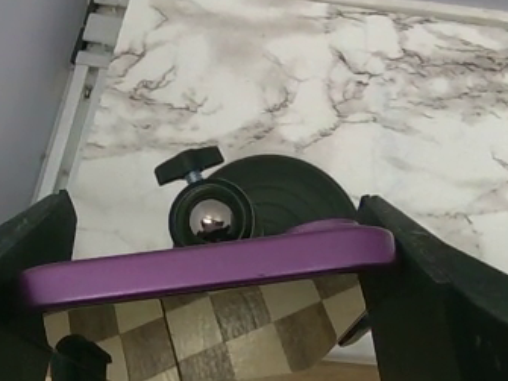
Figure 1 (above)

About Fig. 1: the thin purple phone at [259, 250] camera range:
10 cm.
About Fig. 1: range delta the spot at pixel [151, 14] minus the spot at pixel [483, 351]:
32 cm.
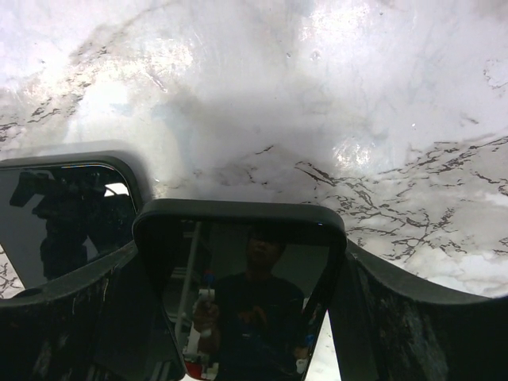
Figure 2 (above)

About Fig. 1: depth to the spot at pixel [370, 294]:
14 cm.
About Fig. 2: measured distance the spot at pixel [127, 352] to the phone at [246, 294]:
5 cm.
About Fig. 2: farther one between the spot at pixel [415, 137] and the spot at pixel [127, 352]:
The spot at pixel [415, 137].
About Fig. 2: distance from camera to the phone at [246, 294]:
13 cm.
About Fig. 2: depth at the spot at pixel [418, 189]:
14 cm.
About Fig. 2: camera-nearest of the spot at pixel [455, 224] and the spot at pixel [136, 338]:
The spot at pixel [136, 338].
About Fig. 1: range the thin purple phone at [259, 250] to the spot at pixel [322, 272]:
1 cm.
